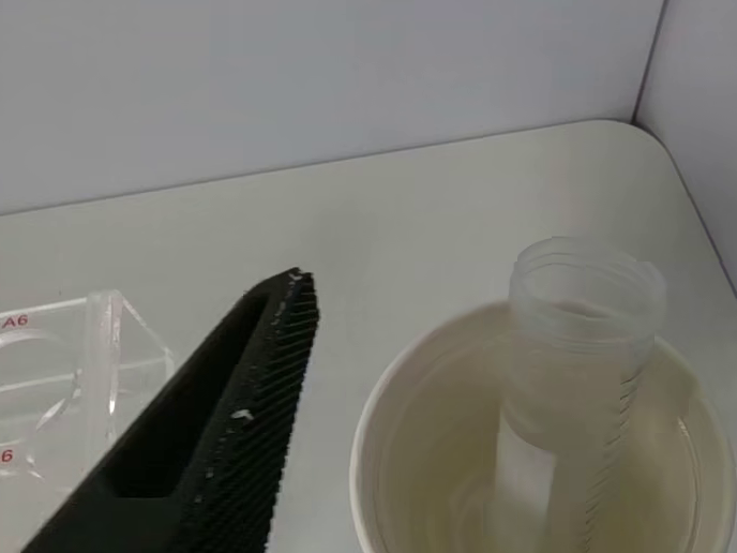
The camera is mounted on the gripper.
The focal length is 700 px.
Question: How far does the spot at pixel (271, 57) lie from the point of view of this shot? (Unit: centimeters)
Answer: 26.2

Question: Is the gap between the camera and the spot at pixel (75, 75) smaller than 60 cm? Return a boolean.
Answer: True

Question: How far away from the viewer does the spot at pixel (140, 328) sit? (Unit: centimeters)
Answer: 26.4

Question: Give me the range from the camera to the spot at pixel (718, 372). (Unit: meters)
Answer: 0.234

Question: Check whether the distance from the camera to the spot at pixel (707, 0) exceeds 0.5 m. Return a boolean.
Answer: False

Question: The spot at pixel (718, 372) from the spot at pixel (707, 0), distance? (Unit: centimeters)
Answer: 13.1

